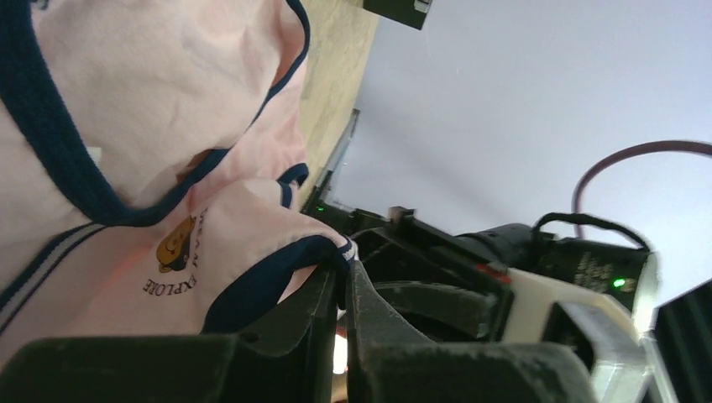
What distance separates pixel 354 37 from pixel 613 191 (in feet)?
2.155

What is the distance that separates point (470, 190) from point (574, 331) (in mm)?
719

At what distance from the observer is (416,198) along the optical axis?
3.021 feet

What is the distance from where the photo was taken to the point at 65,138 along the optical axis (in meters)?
0.088

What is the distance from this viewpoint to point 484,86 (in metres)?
0.703

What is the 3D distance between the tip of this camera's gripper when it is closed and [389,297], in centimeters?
6.3

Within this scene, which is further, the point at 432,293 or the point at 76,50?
the point at 432,293

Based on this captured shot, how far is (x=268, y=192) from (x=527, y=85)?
0.669m

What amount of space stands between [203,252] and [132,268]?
33mm

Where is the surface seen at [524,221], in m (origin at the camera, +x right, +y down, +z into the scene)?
(0.396, 0.044, 0.873)

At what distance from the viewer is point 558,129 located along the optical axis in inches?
28.28

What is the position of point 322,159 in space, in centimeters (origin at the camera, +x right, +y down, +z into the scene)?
(-6.1, -7.0, 58.7)

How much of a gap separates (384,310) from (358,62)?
0.546 m

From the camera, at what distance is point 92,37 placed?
0.094 meters

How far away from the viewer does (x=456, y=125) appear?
30.31 inches

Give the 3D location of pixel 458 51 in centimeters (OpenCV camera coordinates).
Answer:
(18.2, -28.3, 67.4)

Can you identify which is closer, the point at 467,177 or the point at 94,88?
the point at 94,88

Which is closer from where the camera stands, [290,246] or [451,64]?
[290,246]

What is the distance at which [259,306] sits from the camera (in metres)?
0.119

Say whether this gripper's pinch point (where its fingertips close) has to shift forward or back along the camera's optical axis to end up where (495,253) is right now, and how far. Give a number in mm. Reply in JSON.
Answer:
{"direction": "forward", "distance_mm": 89}

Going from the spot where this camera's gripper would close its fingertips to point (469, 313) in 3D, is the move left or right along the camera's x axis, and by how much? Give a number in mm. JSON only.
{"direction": "right", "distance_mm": 63}

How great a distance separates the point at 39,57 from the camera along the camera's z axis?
7.7 centimetres

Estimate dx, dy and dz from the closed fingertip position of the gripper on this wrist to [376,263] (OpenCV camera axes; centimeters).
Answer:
(1.7, 1.3, 7.9)

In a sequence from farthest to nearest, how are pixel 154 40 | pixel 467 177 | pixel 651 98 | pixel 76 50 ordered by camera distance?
1. pixel 467 177
2. pixel 651 98
3. pixel 154 40
4. pixel 76 50

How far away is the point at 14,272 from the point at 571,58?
2.494 ft

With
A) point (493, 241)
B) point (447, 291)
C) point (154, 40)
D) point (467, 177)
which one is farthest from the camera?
point (467, 177)

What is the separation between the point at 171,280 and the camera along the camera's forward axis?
127mm
